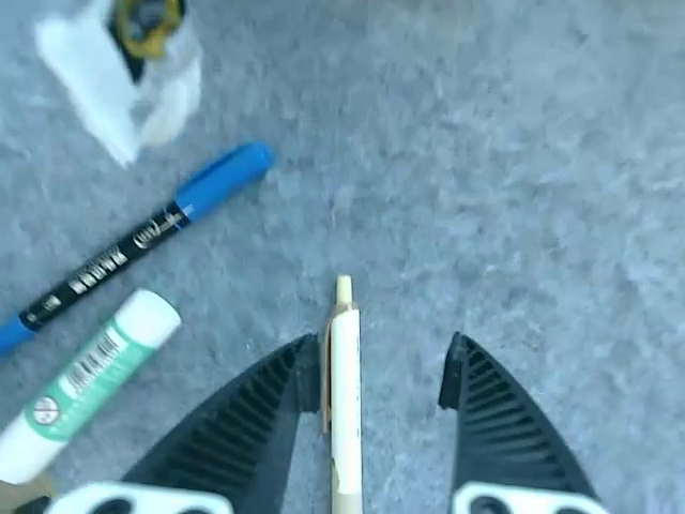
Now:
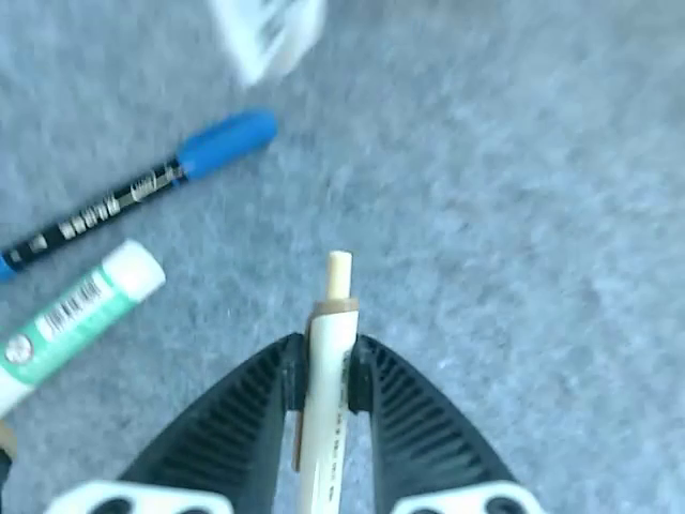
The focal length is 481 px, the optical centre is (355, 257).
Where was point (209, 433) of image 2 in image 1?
on the gripper
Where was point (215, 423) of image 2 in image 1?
on the gripper
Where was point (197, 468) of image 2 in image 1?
on the gripper
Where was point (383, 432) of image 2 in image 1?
on the gripper
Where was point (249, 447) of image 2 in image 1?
on the gripper
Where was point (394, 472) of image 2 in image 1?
on the gripper
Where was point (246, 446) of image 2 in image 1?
on the gripper
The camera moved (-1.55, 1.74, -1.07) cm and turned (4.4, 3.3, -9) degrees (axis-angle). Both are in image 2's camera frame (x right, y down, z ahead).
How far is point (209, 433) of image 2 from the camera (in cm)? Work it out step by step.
Match in image 1: it moves with the camera, so can't triangulate
Depth by eye ~ 9.2 cm
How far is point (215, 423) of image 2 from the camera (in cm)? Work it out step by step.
Match in image 1: it moves with the camera, so can't triangulate
Depth by eye ~ 9.5 cm
